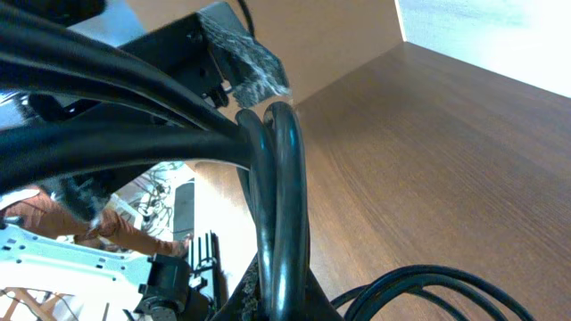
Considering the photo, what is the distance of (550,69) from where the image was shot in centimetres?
53.2

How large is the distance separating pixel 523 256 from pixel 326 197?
33.3 cm

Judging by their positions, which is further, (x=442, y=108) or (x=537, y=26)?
(x=442, y=108)

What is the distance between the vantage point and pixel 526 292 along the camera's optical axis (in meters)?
0.358

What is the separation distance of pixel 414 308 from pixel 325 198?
269 mm

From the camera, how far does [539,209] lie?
1.363 ft

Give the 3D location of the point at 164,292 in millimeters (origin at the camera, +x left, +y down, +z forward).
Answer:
(175, 197, 426)

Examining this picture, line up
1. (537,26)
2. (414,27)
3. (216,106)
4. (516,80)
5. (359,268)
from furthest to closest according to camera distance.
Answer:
(414,27)
(516,80)
(537,26)
(359,268)
(216,106)

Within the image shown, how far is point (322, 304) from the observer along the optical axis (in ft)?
0.197

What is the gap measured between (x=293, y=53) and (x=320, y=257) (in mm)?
602

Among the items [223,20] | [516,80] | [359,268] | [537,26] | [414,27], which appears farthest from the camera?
[414,27]

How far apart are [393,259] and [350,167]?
0.240 m

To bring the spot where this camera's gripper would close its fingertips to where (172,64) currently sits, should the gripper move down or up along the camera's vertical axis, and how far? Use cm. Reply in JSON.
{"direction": "up", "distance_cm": 9.4}

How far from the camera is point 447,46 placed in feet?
2.508

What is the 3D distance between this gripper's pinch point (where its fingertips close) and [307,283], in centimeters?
2.9

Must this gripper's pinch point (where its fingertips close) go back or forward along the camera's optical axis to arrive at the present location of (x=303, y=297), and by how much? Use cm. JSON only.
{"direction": "back", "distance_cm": 3.3}

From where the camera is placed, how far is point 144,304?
1.357ft

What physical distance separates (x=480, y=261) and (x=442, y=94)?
0.422 meters

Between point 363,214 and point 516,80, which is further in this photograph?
point 516,80

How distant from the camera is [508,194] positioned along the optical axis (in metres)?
0.450

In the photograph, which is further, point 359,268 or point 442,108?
point 442,108

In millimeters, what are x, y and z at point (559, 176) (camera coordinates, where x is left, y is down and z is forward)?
(-419, 27, 434)

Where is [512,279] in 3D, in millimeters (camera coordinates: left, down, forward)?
(-298, 156, 373)

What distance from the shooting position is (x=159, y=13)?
2.350ft

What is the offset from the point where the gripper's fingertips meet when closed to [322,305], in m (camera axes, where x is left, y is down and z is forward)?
(-0.008, -0.005, -0.035)

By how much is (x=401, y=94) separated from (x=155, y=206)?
99.27 inches

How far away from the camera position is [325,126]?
80.8 cm
